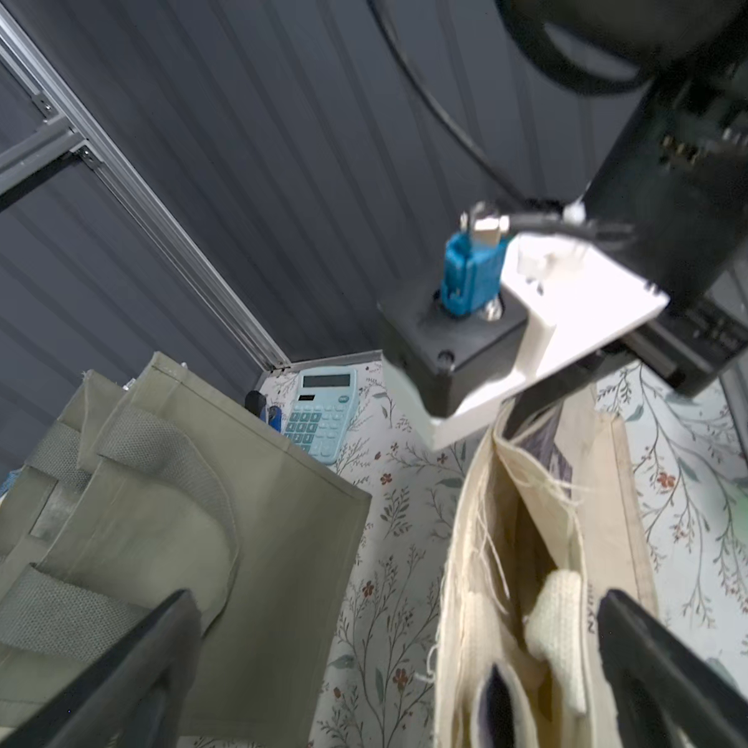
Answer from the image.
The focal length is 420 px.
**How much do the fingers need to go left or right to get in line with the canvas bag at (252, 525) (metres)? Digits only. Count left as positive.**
0.137

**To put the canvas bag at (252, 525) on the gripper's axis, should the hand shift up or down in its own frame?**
down

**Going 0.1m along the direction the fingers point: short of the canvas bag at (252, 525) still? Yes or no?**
yes

